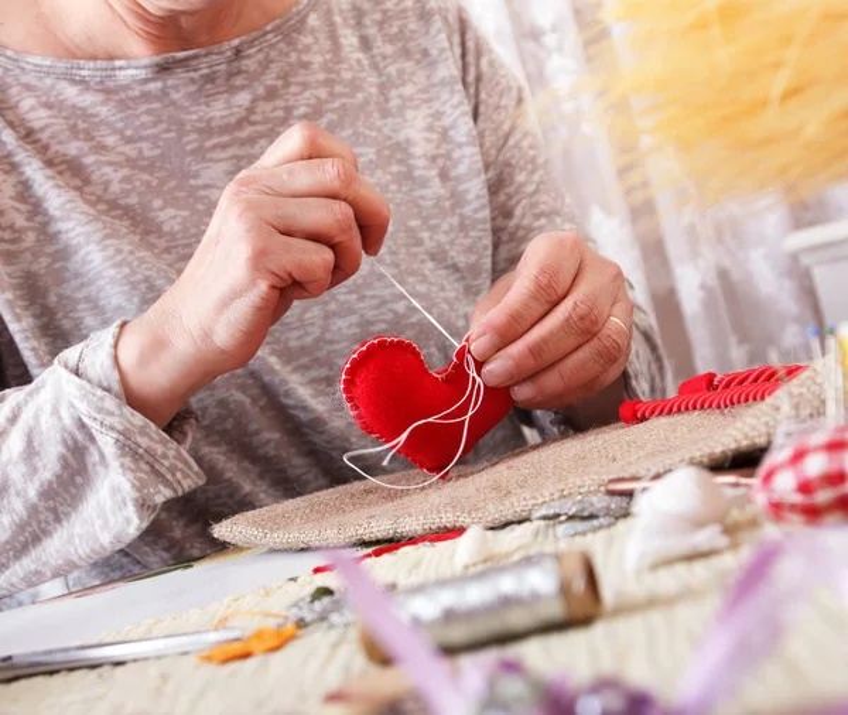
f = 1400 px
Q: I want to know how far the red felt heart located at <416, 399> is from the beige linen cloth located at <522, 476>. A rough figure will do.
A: 9 centimeters
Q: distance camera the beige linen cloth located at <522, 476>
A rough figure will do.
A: 57 centimeters
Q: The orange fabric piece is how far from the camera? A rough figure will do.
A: 43 centimeters
